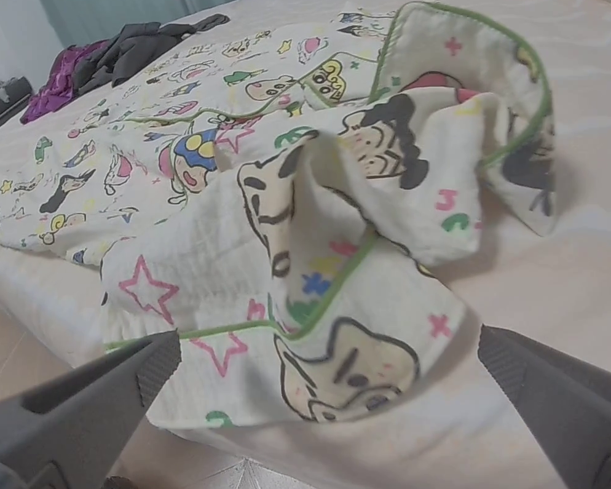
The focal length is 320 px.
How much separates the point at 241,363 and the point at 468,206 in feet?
0.318

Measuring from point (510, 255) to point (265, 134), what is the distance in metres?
0.126

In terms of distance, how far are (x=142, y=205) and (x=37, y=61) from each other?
3214 millimetres

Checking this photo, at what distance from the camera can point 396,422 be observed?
0.096 meters

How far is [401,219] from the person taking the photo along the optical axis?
10.6 centimetres

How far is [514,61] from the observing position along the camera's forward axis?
9.6 cm

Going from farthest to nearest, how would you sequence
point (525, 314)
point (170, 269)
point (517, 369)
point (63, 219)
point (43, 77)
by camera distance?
point (43, 77)
point (63, 219)
point (170, 269)
point (525, 314)
point (517, 369)

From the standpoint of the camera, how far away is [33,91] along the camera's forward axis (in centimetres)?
199.0

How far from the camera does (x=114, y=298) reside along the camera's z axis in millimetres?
131

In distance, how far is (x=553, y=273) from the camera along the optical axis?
0.100m

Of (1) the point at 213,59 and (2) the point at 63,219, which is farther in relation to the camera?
(1) the point at 213,59

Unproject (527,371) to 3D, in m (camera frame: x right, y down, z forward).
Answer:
(0.053, 0.034, 0.067)

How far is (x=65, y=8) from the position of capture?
174.1cm

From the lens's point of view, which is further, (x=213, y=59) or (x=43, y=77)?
(x=43, y=77)

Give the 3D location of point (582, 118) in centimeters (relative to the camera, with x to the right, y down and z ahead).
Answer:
(16.1, -6.5, 13.5)

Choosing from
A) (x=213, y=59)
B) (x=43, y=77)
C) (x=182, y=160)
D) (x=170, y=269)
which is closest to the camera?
(x=170, y=269)

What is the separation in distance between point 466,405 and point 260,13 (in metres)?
0.834

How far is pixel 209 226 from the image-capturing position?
0.377ft

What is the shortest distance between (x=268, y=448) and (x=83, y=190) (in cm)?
25.1

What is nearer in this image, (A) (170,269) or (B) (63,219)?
(A) (170,269)

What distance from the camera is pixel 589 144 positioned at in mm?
123

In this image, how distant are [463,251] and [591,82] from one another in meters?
0.188

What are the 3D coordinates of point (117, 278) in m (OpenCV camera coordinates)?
(-0.081, 0.017, 0.127)
